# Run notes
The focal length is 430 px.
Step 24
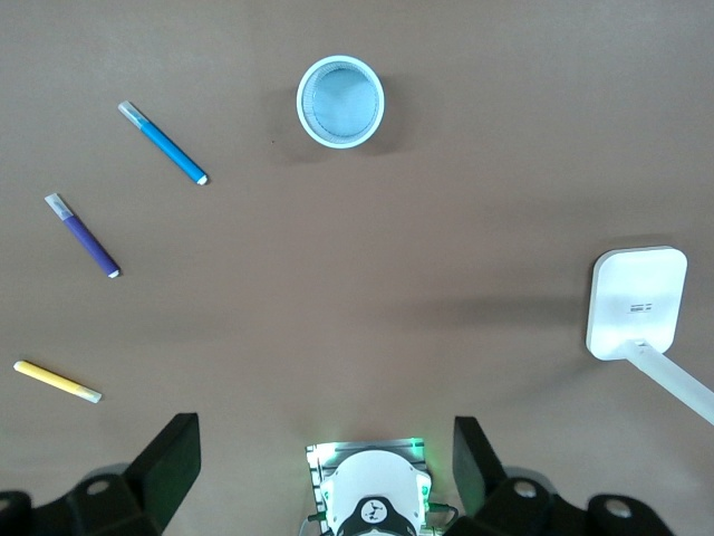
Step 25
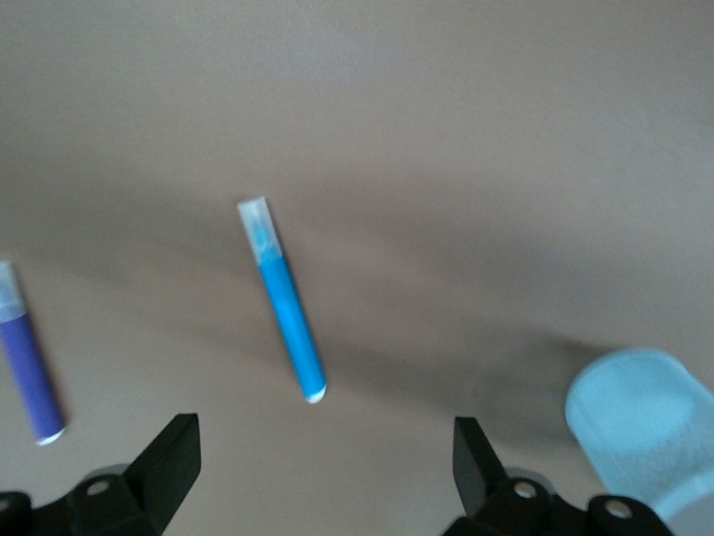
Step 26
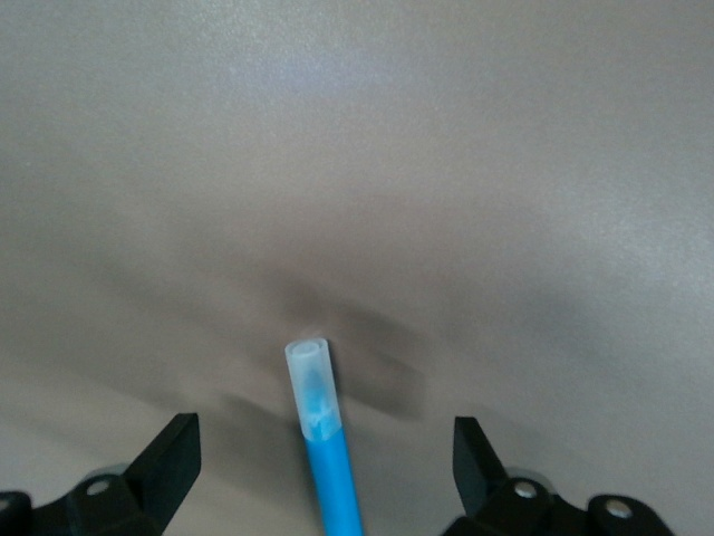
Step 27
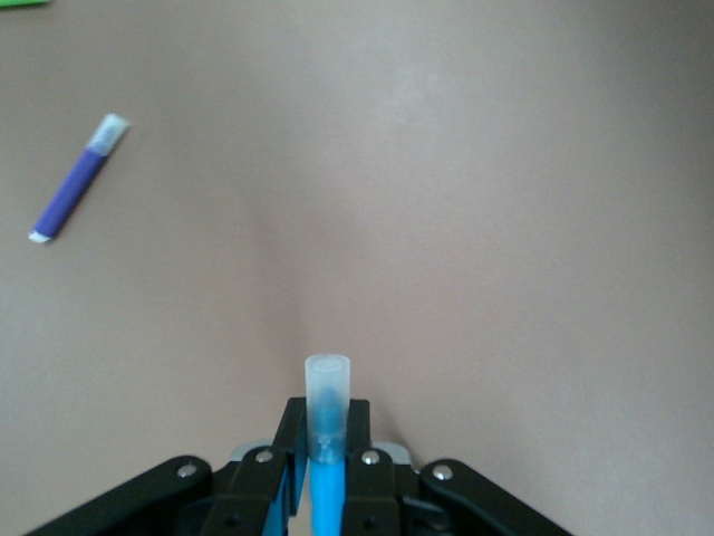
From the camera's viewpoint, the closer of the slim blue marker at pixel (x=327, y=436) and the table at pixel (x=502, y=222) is the slim blue marker.
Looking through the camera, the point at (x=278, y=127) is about 35.1 centimeters away.
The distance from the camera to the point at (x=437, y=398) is 31.9 centimeters.
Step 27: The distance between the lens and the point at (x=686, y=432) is 28.7 centimeters.
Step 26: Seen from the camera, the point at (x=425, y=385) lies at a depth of 16.6 centimeters.
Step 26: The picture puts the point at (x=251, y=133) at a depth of 14.4 centimeters.
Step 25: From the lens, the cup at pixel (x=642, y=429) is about 28.8 centimeters away.
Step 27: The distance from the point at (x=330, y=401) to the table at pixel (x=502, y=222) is 21.8 centimeters.
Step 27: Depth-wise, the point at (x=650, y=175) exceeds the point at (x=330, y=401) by 15.0 centimeters.
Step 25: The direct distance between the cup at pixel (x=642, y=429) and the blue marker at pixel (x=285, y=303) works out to 25.2 centimeters.
